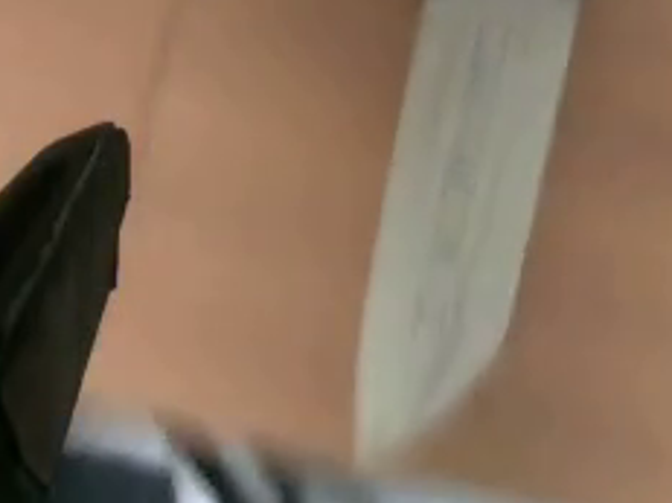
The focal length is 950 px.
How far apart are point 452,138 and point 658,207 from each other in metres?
0.07

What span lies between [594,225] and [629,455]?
67 millimetres

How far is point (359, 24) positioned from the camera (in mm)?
276

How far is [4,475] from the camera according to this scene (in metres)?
0.09

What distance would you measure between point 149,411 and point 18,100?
0.10 m

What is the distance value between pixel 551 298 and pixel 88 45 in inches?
6.00

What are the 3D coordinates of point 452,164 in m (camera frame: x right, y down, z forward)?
(0.033, -0.024, 0.261)

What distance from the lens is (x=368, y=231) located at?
274mm

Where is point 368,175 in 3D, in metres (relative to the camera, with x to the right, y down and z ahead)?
(0.010, -0.022, 0.275)

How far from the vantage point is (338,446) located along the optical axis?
274 millimetres

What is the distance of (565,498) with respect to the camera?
0.27 meters

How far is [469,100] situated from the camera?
0.854ft

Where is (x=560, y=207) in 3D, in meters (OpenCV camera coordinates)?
(0.066, -0.013, 0.273)

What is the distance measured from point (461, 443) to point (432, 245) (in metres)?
0.06

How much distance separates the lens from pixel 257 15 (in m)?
0.28

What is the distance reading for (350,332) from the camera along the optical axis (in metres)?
0.27

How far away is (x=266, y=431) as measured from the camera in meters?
0.28

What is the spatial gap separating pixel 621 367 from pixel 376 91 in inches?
4.22
